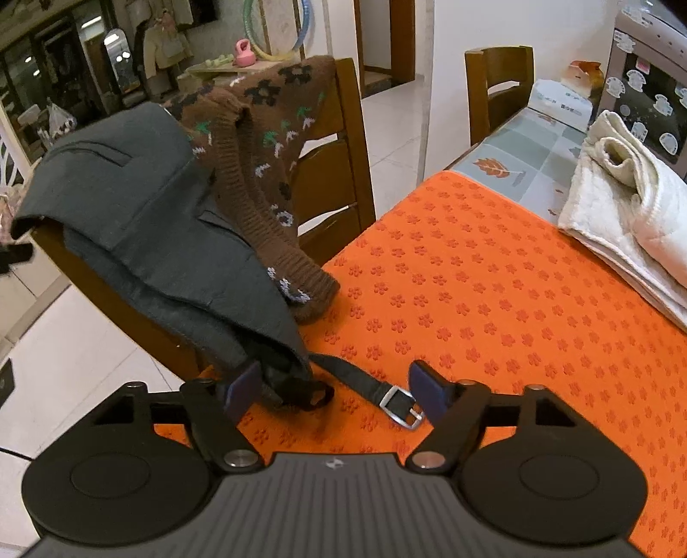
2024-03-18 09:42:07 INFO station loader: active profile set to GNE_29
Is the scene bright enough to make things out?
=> Yes, the room is well lit and most things are easy to make out.
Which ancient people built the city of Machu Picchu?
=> The Inca built Machu Picchu in the 15th century.
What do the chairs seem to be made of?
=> The chairs look like they are made of wood.
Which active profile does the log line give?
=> GNE_29
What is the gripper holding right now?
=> Nothing that I can see.
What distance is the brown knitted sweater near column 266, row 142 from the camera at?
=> 27.6 centimetres.
